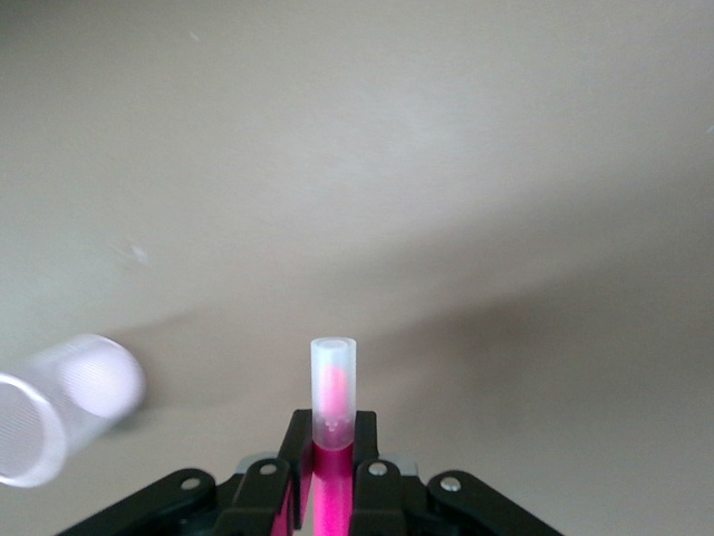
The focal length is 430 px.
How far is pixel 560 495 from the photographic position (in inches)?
14.26

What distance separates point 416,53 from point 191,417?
14.53 inches

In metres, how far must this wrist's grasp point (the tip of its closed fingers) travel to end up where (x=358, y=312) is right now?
0.197

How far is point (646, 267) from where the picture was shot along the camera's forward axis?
1.035 ft

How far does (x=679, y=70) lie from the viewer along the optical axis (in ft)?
0.946

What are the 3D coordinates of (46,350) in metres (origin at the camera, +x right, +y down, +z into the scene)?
(-0.306, 0.075, 0.417)

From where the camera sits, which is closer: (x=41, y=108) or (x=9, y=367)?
(x=41, y=108)

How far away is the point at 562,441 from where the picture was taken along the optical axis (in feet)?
1.157

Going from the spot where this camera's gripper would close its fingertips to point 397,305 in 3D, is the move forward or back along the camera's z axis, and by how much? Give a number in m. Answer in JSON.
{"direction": "forward", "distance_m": 0.188}

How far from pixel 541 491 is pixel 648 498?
0.083m

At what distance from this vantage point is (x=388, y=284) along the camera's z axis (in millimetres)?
350

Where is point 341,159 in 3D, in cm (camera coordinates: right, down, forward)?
(-1.4, -8.8, 33.6)

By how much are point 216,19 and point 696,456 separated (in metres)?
0.505

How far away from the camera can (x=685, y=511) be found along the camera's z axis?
0.348 meters

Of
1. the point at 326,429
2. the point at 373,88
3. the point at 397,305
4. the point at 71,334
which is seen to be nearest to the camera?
the point at 326,429

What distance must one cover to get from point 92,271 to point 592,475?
1.542 feet

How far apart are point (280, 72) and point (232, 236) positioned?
0.445 feet

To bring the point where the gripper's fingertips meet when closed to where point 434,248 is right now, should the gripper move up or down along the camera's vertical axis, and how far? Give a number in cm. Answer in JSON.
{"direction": "up", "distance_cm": 8.1}

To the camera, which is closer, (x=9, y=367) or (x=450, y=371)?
(x=450, y=371)

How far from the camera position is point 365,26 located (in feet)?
1.030

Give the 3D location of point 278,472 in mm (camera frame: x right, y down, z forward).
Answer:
(-22, 54, 117)

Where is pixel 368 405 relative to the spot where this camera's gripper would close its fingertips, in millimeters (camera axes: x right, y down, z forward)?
(17, 53, 210)

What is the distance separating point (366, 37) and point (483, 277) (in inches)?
7.86

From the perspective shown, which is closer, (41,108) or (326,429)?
(326,429)

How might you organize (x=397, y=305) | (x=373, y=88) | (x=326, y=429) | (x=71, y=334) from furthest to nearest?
(x=71, y=334), (x=397, y=305), (x=373, y=88), (x=326, y=429)

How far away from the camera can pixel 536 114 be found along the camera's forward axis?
30.7cm

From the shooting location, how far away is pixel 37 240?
394 millimetres
